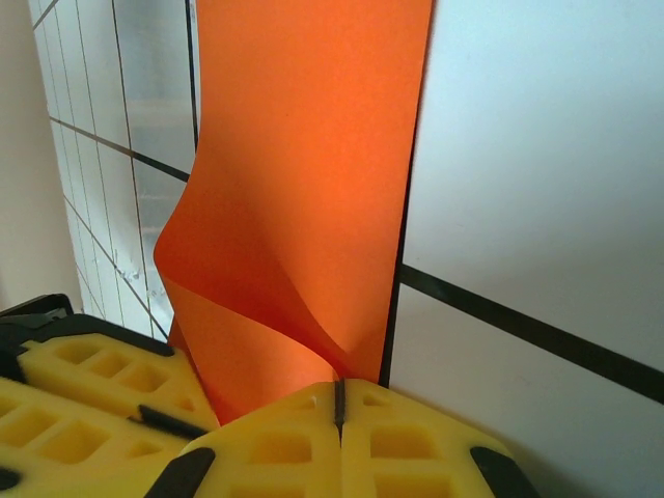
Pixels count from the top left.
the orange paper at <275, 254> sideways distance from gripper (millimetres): left: 18
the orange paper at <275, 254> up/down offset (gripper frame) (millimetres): up: 21
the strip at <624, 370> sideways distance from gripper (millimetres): right: 35
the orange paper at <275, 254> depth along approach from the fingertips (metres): 0.03
